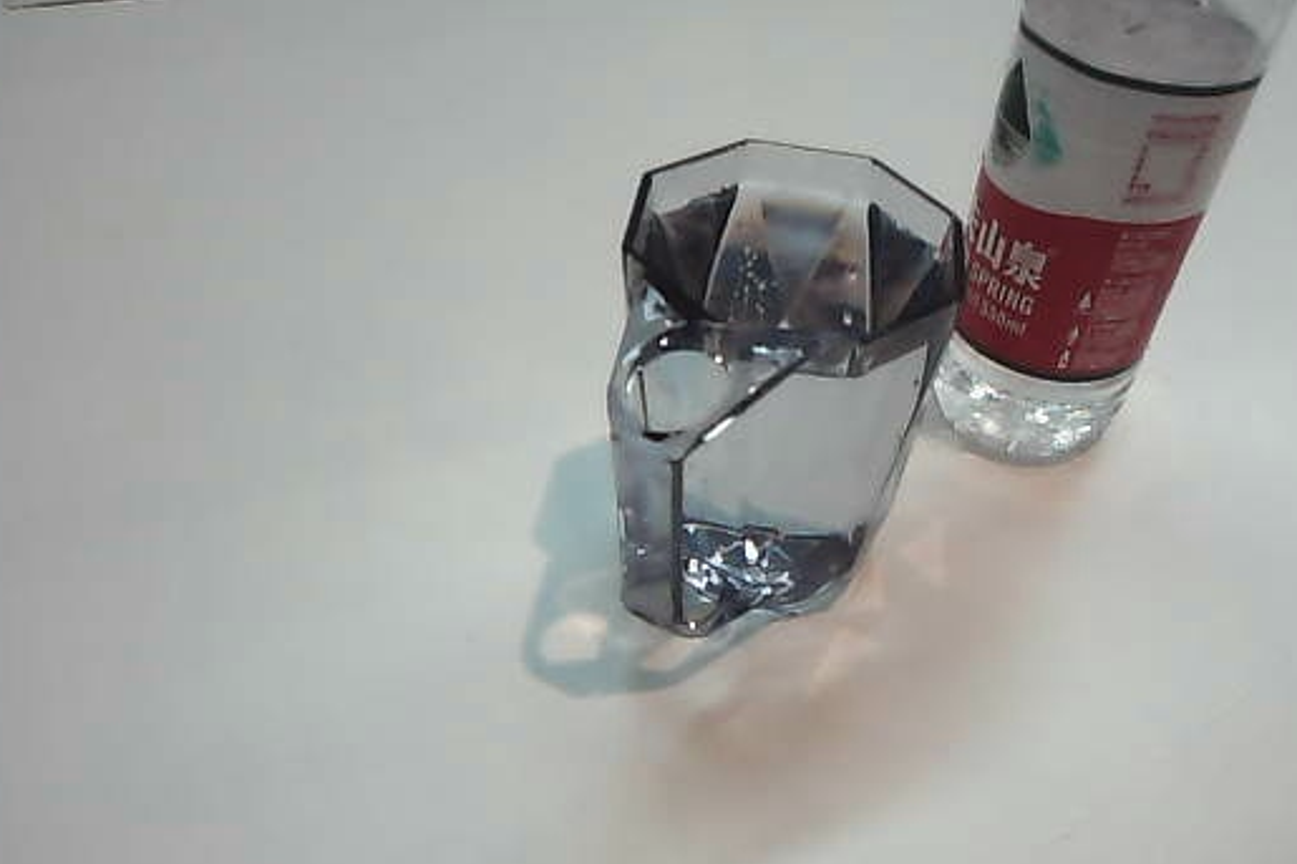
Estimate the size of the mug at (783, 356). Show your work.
Physical size ≈ 12.2 cm
Opposite edges: (760, 614), (802, 147)
Apparent size = √((802 - 760)² + (614 - 147)²) = 469 px
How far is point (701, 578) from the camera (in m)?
0.29
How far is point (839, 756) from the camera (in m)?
0.29
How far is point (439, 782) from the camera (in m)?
0.28
